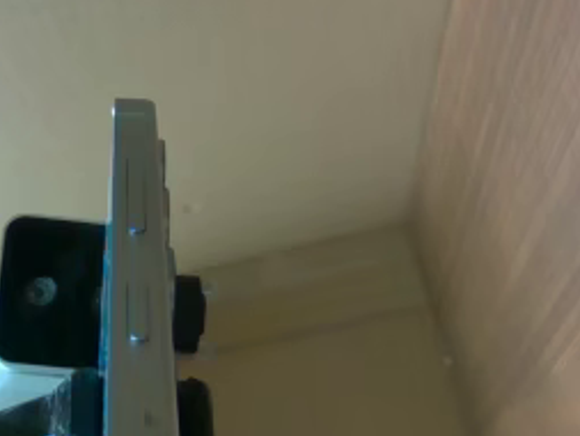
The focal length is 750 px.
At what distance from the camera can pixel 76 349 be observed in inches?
7.42

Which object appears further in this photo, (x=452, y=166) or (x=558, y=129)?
(x=452, y=166)

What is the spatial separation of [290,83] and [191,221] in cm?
23.1

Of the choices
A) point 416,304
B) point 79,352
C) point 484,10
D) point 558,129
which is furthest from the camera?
point 416,304

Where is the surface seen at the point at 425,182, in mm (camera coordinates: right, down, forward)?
(135, -35, 830)

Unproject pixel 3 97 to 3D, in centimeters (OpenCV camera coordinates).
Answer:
(-22.3, -9.5, 56.2)

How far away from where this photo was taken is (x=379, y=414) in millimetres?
882

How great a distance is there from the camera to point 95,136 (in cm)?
64.4

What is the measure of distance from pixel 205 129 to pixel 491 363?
345 millimetres

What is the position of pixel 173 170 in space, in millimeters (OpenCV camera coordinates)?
(-116, -46, 730)

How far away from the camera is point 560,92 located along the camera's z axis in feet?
1.55

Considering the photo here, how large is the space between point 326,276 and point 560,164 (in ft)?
1.58

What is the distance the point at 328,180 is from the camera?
2.735 ft

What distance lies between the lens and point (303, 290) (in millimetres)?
943

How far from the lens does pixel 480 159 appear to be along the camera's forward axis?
639mm

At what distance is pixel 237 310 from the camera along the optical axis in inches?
36.85

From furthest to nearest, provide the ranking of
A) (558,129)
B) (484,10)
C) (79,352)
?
(484,10) → (558,129) → (79,352)

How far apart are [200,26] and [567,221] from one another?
0.28 m

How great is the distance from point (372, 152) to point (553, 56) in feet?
1.13

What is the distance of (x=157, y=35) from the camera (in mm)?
560

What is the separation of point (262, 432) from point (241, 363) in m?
0.09

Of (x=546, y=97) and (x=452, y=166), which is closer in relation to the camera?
(x=546, y=97)
